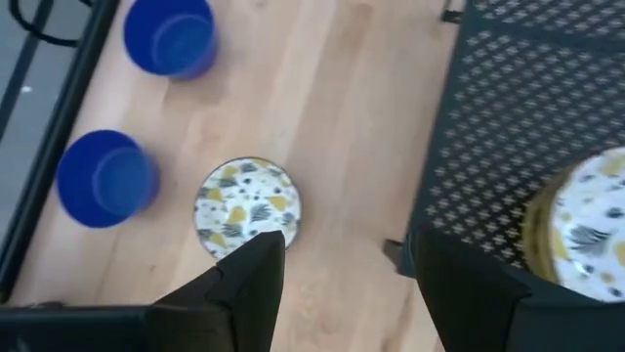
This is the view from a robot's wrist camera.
Looking at this frame, should the TCP go left to align with the blue bowl near (107,172)?
Answer:
yes
Report the distance the blue bowl near (107,172) lies ahead of the fingertips along the gripper's heading. Answer in meters. Reply in plain English.
Answer:
That'd be 0.30 m.
